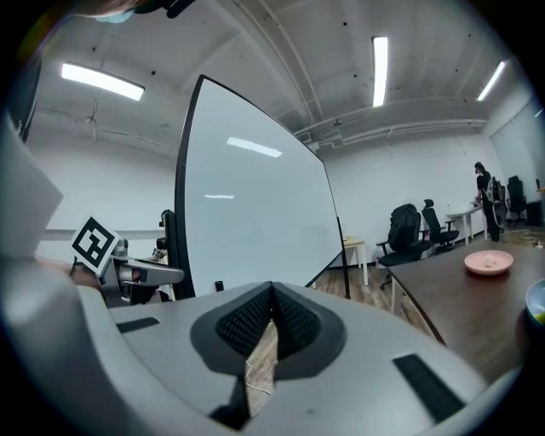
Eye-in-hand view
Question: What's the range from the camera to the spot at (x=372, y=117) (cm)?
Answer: 218.3 cm.

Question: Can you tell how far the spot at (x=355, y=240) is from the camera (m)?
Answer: 2.076 m.

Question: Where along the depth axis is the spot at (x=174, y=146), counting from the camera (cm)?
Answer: 204.4 cm.

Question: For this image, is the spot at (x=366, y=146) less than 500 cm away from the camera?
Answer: Yes.

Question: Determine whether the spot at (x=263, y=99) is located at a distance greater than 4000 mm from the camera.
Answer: No.

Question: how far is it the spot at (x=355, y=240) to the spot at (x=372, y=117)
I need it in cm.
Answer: 300.1 cm.

